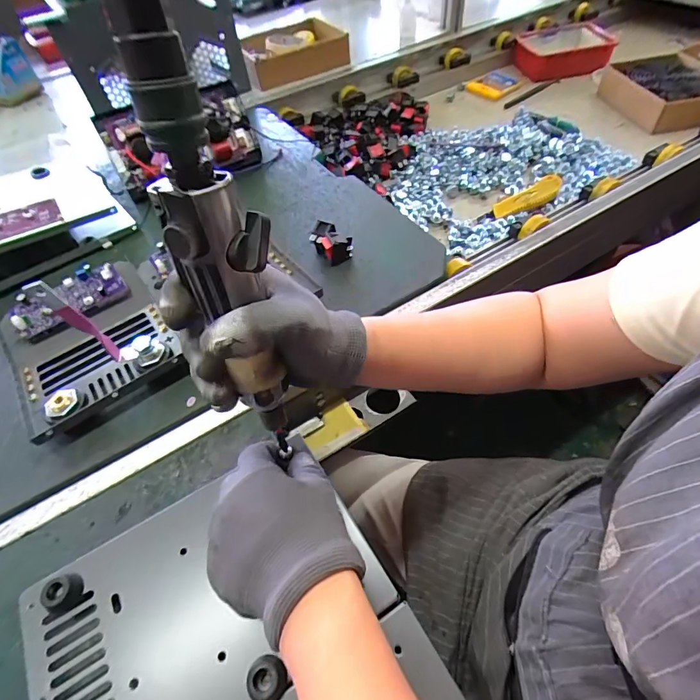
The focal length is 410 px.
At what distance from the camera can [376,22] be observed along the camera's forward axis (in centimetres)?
132.4

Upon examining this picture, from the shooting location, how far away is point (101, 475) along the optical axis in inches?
14.49

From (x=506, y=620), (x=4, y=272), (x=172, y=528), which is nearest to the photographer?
(x=172, y=528)

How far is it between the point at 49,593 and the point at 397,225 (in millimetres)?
514

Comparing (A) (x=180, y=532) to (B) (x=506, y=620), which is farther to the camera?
(B) (x=506, y=620)

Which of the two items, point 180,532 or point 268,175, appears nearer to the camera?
point 180,532

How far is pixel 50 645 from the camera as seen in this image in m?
0.278

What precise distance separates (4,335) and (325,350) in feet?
1.306

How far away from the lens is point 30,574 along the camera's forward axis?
32.1cm

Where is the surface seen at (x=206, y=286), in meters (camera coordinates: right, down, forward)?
(-0.074, -0.033, 0.212)

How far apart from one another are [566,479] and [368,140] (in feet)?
2.147

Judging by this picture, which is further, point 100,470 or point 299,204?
point 299,204

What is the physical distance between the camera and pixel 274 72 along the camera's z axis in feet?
2.943

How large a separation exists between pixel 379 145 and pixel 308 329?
647 mm

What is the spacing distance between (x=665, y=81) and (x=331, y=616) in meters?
1.128

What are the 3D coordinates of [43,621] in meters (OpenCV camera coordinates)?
(-0.213, 0.188, 0.286)

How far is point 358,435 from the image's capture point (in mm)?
447

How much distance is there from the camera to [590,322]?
0.323 meters

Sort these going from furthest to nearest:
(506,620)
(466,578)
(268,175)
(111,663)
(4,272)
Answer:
(268,175), (4,272), (466,578), (506,620), (111,663)

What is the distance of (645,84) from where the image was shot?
0.837 meters

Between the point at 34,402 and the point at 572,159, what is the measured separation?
86.8 centimetres

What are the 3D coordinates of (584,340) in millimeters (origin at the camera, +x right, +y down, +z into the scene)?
(188, -8, 329)

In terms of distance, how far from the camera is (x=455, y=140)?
807 mm
